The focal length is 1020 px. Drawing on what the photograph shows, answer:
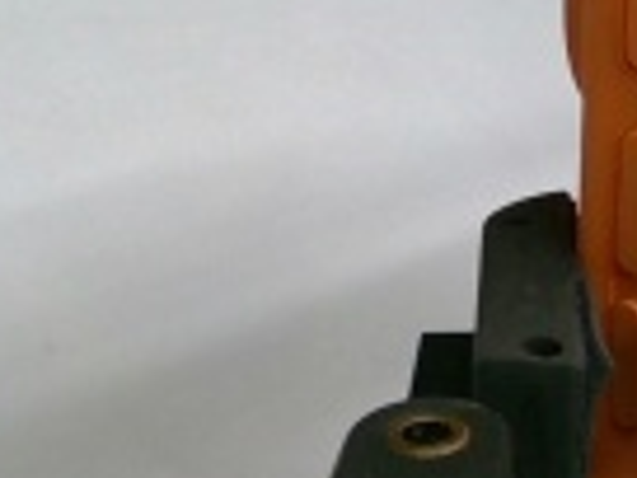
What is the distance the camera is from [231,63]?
36.0cm

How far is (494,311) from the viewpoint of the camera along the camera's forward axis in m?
0.085

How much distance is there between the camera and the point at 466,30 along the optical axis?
45.5 centimetres

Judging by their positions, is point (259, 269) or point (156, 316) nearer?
point (156, 316)

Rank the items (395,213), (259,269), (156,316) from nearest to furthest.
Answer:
(156,316)
(259,269)
(395,213)

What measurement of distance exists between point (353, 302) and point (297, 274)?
0.019 m

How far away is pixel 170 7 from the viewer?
1.195ft

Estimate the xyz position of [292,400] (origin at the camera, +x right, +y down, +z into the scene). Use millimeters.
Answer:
(-6, 43, 278)

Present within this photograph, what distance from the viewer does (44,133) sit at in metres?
0.301

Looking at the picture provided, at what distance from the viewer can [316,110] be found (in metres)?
0.366

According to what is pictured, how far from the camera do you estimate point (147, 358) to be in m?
0.267

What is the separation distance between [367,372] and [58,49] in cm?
13.2

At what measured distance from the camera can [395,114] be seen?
0.388m

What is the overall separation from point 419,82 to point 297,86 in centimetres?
6.2

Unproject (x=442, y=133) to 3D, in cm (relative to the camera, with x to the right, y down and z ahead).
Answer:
(4.9, -4.1, 39.5)

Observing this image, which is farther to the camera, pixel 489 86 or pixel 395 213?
pixel 489 86

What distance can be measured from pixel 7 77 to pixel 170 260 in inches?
2.76

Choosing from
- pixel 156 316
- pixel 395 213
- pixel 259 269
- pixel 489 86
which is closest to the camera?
pixel 156 316

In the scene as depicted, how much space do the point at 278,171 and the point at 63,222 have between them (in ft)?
0.248

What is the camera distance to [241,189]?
12.72 inches

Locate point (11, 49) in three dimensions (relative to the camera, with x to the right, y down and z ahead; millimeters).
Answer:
(-84, -53, 317)

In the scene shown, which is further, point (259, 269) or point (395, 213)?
point (395, 213)
